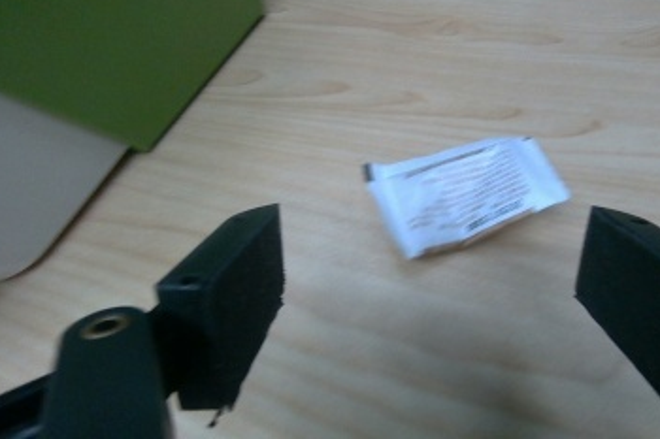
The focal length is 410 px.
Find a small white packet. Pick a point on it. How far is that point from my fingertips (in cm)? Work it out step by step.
Where the fingertips would meet: at (422, 236), depth: about 11.2 cm
Small white packet: at (449, 195), depth: about 15.1 cm
Forward = object depth - fingertip depth = 15.1 - 11.2 = 3.9 cm
Right of the fingertips: about 1.3 cm
Down from the fingertips: about -1.3 cm
Total distance = sqrt(forward^2 + right^2 + down^2) = sqrt(3.9^2 + 1.3^2 + (-1.3)^2) = 4.3 cm
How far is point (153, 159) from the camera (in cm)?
18.8
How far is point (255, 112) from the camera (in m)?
0.20
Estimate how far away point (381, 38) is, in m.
0.23
